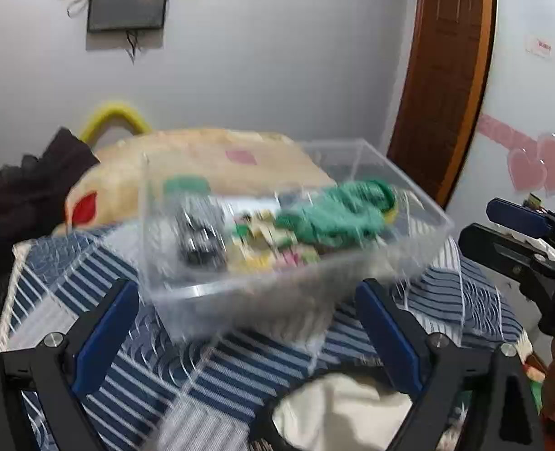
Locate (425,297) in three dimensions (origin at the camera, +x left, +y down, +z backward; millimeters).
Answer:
(-154, 75, -253)

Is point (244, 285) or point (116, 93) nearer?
point (244, 285)

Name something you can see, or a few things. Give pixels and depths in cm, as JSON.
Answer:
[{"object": "blue-and-white patterned bedspread", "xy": [200, 370], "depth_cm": 17.1}, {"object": "rectangular storage bin", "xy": [292, 274], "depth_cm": 16.0}, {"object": "dark garment", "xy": [33, 201], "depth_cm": 48.5}, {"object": "floral fabric", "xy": [270, 247], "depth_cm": 20.1}]

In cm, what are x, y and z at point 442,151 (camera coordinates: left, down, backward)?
(-123.5, -51.5, -175.9)

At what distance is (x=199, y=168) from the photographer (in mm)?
259

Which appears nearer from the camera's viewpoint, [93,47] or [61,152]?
[61,152]

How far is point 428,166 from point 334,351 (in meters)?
2.101

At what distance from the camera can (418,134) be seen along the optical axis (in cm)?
191.5

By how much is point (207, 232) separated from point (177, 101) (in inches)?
56.06

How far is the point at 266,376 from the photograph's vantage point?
6.97 inches

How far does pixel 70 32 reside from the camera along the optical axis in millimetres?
812

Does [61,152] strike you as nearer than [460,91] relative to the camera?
Yes

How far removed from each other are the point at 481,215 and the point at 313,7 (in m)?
1.499

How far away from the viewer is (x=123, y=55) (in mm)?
1035

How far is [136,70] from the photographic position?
1.115 metres

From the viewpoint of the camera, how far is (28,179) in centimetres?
52.3

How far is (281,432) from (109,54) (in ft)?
4.994

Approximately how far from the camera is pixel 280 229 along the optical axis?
215 mm
